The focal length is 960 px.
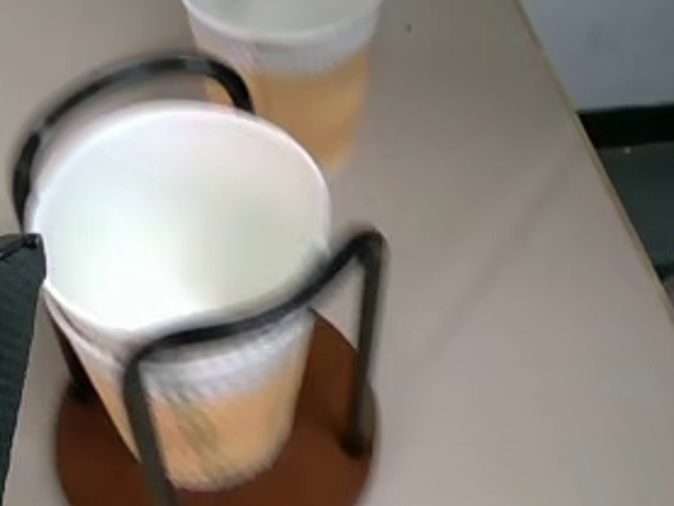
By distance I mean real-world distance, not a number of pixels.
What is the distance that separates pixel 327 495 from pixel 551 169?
0.165 meters

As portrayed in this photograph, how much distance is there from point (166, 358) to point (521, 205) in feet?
0.656

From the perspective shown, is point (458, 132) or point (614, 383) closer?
point (614, 383)

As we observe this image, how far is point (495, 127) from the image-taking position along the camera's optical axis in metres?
0.399

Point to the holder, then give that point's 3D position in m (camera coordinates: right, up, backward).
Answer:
(210, 497), at (-0.038, -0.074, -0.292)

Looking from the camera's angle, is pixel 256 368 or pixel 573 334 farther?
pixel 573 334

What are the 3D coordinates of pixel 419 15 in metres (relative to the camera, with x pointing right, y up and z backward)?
(0.038, 0.109, -0.438)

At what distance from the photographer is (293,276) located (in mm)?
234

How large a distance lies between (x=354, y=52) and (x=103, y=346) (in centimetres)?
14.6

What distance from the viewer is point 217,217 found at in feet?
0.820

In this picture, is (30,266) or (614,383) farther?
(614,383)

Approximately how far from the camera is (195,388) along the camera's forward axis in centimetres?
23.0

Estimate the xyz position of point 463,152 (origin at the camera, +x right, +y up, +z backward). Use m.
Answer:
(0.050, 0.041, -0.391)

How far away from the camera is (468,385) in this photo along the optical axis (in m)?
0.328

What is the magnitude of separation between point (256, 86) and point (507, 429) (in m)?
0.140

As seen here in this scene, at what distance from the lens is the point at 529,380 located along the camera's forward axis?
13.00 inches

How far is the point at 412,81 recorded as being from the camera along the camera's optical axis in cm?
41.3

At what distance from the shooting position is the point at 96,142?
24.1 cm
